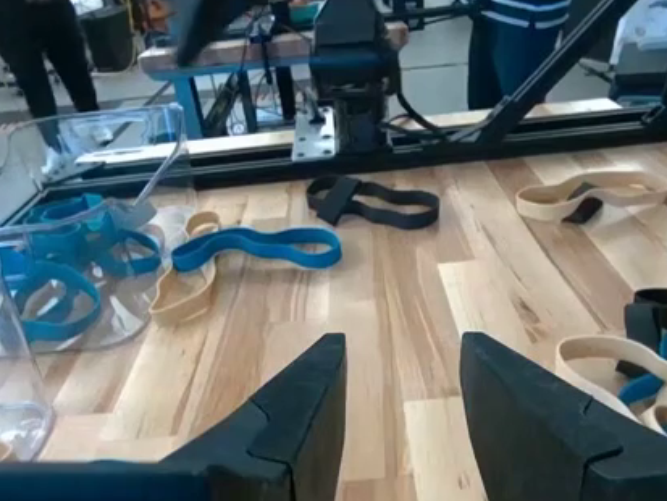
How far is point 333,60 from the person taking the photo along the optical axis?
0.53 metres

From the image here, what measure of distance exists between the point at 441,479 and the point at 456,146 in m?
0.41

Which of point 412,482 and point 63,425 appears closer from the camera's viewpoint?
point 412,482

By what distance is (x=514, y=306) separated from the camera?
1.190 feet

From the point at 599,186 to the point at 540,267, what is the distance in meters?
0.16

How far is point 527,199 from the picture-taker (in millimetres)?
484

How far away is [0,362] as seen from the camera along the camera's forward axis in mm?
313

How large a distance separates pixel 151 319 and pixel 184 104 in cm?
134.5

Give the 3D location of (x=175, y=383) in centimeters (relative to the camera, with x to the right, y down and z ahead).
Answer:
(-10.1, 8.6, 33.9)

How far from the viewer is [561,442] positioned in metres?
0.06

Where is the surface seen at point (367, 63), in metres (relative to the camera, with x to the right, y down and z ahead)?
(0.035, -0.186, 0.528)

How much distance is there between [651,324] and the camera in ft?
0.97

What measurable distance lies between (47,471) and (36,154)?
67.3 centimetres

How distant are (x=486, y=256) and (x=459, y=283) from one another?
0.151ft

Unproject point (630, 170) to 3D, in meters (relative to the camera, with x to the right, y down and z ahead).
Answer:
(0.310, -0.083, 0.528)

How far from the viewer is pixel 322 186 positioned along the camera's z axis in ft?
1.84

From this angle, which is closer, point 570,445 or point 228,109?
point 570,445

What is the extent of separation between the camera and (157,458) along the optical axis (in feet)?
0.95

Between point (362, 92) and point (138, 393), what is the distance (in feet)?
1.23

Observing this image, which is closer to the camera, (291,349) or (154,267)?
(291,349)

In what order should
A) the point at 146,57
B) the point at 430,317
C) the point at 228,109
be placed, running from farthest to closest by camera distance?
the point at 228,109 > the point at 146,57 > the point at 430,317

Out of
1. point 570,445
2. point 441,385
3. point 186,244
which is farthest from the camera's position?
point 186,244

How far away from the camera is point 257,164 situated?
0.61 m
